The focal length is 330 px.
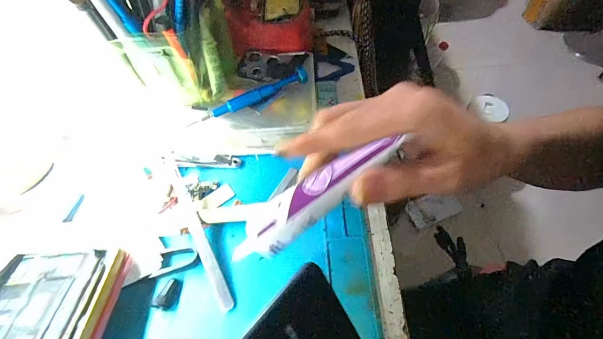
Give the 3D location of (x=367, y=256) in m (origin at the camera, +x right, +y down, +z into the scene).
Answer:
(0.050, 0.065, 0.242)

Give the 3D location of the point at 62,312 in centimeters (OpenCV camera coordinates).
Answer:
(-15.1, 9.0, 21.3)

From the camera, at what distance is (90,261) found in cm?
23.5

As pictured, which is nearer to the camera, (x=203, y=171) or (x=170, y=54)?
(x=170, y=54)

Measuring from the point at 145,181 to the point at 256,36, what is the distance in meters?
0.176

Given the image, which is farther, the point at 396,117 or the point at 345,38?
the point at 345,38

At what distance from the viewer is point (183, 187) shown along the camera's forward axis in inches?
11.26

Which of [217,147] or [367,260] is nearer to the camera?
[367,260]

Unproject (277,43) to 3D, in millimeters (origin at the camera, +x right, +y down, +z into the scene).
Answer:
(-24, -130, 337)

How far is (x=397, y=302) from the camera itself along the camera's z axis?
0.222 metres

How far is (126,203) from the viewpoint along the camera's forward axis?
0.278 m

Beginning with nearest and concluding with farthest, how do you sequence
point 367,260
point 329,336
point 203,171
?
point 329,336, point 367,260, point 203,171

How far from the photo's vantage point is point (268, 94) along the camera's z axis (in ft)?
0.979

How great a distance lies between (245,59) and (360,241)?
207 millimetres

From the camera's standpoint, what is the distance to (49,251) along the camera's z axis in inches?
9.91

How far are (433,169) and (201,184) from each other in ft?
0.630

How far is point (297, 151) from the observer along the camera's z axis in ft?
0.660

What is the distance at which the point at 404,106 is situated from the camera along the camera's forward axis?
7.59 inches

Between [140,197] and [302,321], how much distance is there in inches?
7.22

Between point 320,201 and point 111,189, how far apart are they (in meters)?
0.194

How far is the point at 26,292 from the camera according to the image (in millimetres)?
229

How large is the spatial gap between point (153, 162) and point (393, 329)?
0.236 metres

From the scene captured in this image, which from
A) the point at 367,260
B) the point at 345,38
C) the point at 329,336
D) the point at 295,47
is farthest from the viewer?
the point at 345,38
